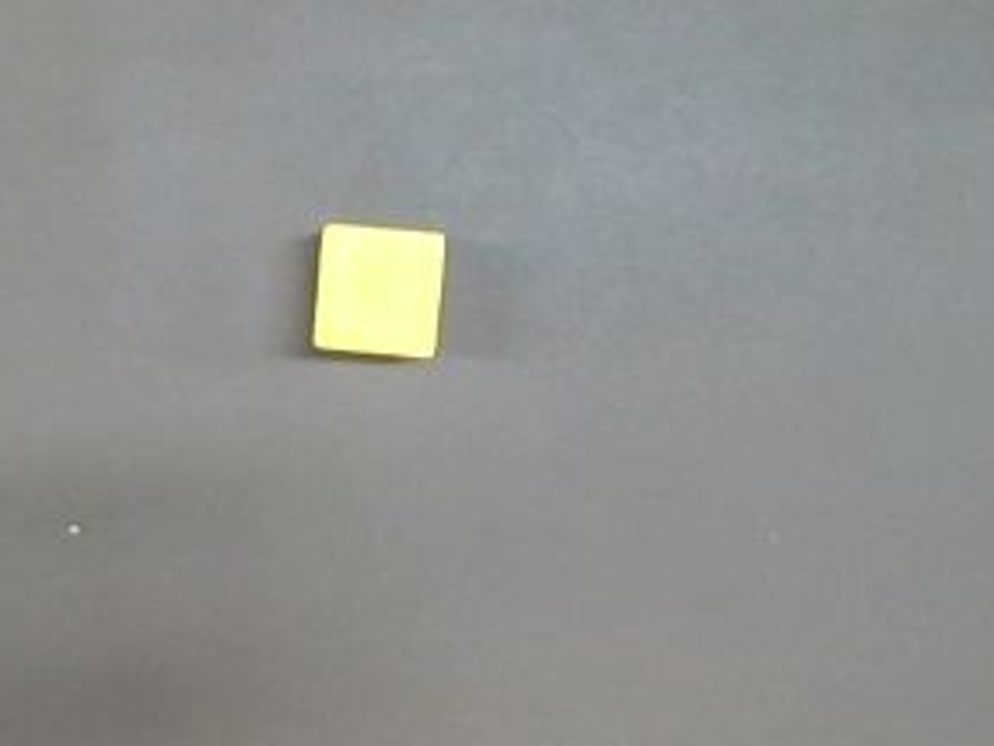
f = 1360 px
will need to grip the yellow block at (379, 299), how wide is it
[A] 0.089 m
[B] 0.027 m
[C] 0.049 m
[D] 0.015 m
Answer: C
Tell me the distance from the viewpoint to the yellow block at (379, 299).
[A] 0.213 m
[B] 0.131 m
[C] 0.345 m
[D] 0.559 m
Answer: D
